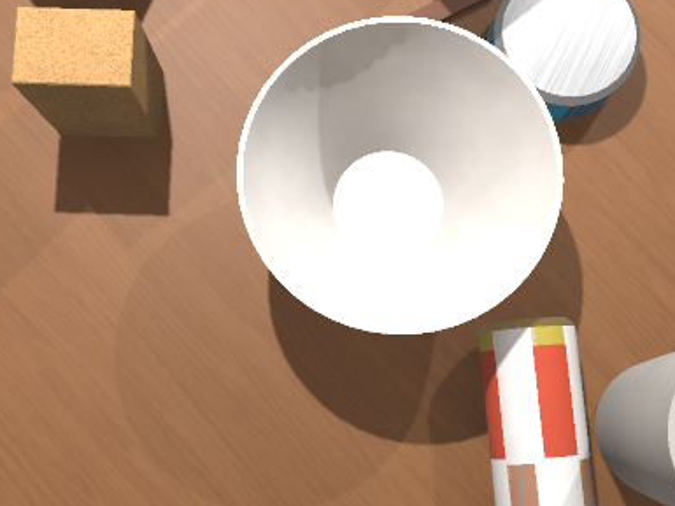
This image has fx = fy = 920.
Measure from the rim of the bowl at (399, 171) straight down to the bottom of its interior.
7.9 cm.
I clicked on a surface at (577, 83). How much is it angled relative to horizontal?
0°.
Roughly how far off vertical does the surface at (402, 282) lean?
33°.
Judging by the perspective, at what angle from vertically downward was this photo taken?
9°.
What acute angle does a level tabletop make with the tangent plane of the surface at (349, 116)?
57°.
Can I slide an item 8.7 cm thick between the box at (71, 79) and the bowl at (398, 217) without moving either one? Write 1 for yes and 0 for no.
0
